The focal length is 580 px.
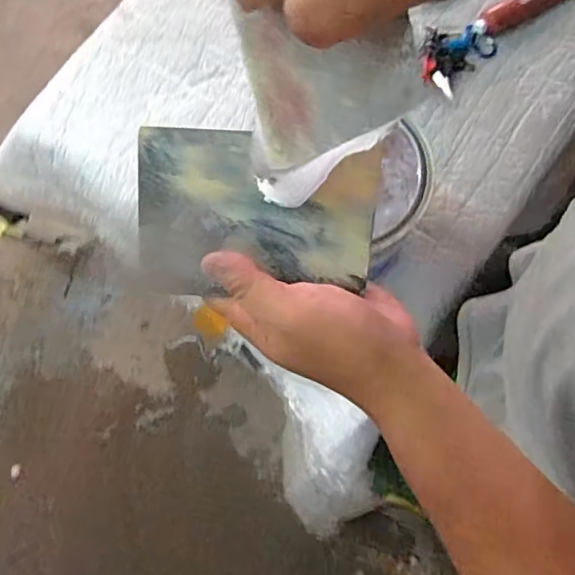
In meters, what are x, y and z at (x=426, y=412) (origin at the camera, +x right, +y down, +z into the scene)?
(0.071, 0.063, 0.315)

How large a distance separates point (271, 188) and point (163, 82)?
0.54 m

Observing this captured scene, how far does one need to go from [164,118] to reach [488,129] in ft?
1.42

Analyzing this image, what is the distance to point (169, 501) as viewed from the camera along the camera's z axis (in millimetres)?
1488

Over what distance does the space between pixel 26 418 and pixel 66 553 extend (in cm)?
33.3

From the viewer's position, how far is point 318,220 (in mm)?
336

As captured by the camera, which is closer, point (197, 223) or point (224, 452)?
point (197, 223)

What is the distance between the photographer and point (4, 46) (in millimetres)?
1558

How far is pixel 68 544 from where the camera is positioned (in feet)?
4.81

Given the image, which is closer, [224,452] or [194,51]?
[194,51]

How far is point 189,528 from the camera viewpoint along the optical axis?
1499 millimetres

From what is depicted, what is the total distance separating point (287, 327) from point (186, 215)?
89 millimetres

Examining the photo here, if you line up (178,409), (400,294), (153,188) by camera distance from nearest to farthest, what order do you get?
(153,188)
(400,294)
(178,409)

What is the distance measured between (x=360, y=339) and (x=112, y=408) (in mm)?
1314

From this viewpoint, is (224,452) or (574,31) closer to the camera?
(574,31)

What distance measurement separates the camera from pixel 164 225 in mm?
329

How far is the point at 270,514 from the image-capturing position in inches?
57.71

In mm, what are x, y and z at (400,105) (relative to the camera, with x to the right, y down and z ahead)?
(48, -77, 241)

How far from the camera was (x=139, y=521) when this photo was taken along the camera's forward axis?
4.900 feet

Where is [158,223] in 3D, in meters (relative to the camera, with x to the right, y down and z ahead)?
(-0.074, -0.037, 0.329)

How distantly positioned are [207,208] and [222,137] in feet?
0.14

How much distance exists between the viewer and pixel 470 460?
326mm

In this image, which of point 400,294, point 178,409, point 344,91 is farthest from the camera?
point 178,409
